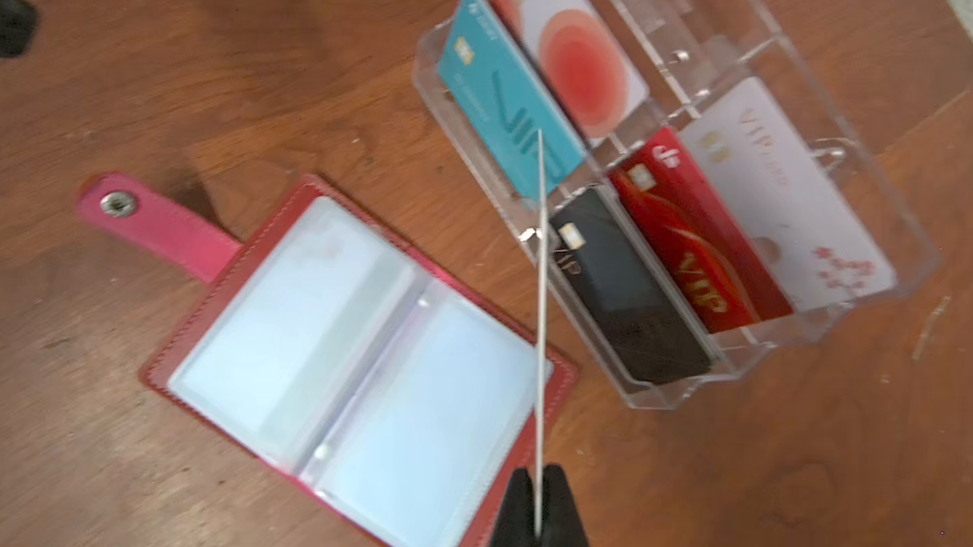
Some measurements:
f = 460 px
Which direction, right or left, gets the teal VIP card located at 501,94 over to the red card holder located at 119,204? Left.
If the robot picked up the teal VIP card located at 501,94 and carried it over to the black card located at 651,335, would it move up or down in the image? Down.
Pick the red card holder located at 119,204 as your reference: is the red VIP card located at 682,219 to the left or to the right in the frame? Right.
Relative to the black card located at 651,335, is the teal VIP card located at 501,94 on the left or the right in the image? Left.
